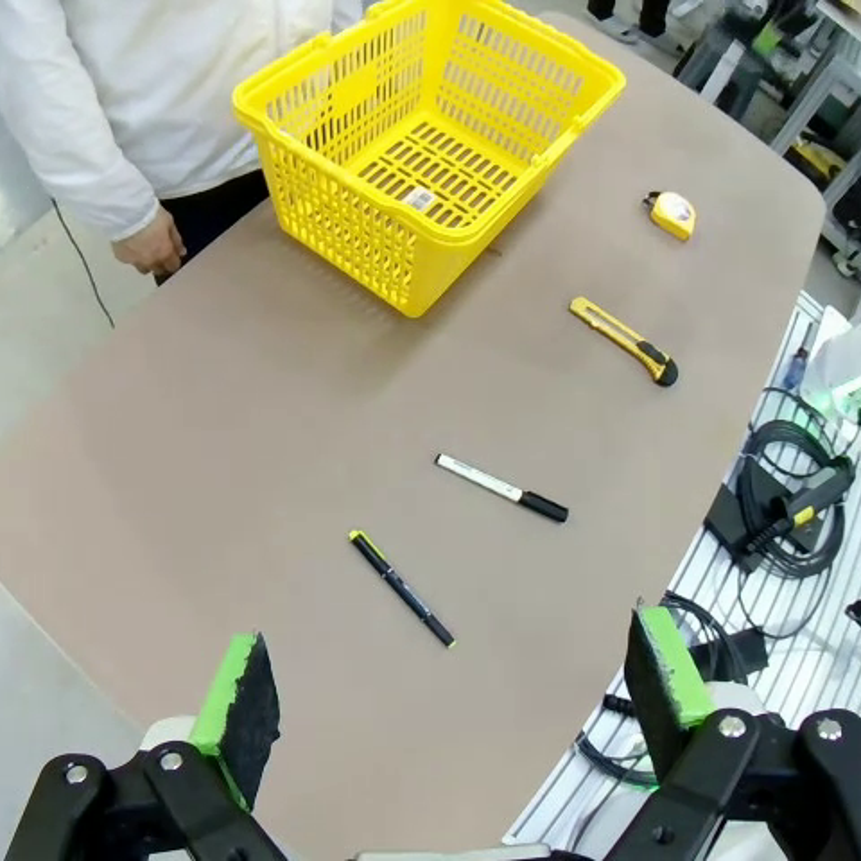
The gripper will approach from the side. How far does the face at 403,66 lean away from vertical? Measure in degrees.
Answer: 7
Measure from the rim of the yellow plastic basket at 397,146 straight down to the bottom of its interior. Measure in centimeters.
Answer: 18.3
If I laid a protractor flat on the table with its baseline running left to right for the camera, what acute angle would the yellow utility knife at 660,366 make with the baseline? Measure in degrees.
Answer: 40
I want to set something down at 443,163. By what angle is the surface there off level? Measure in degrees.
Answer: 0
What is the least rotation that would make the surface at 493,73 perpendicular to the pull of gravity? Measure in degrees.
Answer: 83
